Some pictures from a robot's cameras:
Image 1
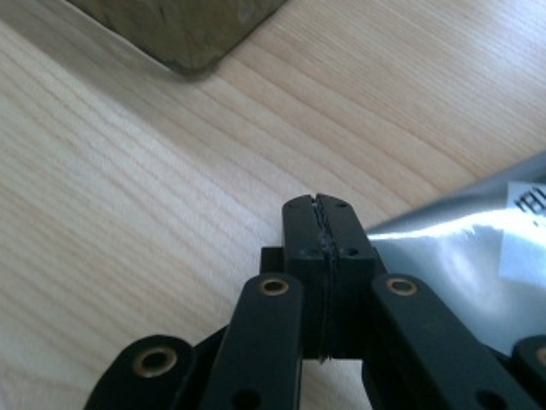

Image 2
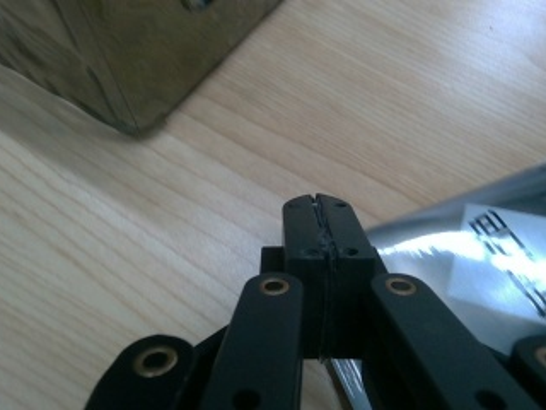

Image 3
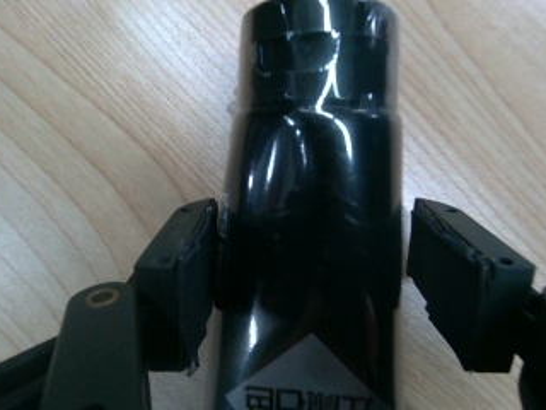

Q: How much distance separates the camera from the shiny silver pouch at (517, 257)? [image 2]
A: 4.4 in
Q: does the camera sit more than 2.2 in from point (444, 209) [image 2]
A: yep
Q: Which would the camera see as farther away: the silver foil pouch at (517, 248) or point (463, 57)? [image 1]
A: point (463, 57)
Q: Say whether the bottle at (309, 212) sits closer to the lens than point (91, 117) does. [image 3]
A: yep
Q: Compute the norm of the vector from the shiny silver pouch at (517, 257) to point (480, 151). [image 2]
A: 1.7 in
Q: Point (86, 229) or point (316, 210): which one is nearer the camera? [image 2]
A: point (316, 210)
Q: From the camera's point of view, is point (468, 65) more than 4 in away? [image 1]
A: yep
